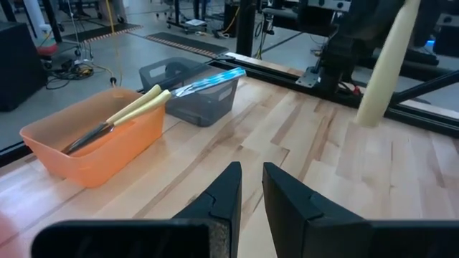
### To get my fingers lined up with the handle at pixel x=152, y=104, which way and how far do I move sideways? (Unit: millimetres) Tell me briefly.
Something like 150 millimetres to the left.

### Estimate depth: the handle at pixel x=152, y=104. (Unit: millimetres) Tell me briefly.
Somewhere near 407 millimetres.

